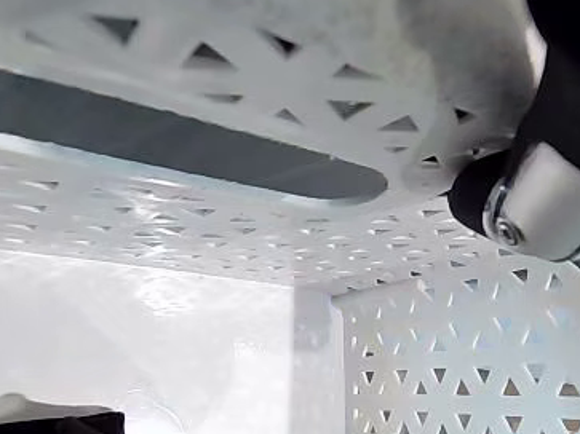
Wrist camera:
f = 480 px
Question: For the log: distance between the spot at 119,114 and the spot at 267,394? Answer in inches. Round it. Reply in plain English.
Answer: The straight-line distance between the spot at 119,114 and the spot at 267,394 is 6 inches.

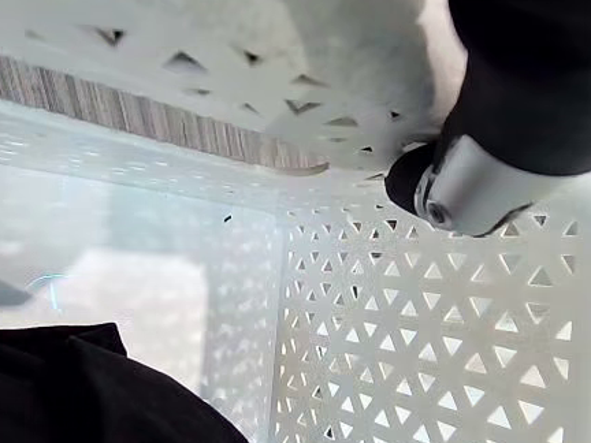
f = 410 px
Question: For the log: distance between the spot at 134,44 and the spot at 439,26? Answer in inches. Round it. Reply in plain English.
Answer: The straight-line distance between the spot at 134,44 and the spot at 439,26 is 2 inches.

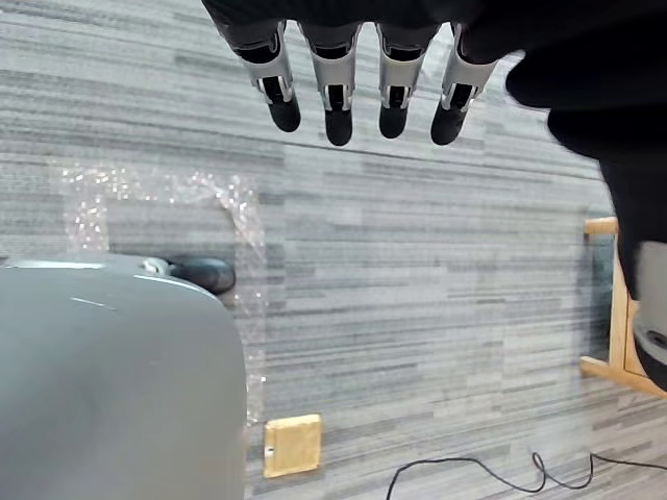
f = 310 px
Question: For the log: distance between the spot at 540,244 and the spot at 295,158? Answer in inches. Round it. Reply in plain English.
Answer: The straight-line distance between the spot at 540,244 and the spot at 295,158 is 27 inches.

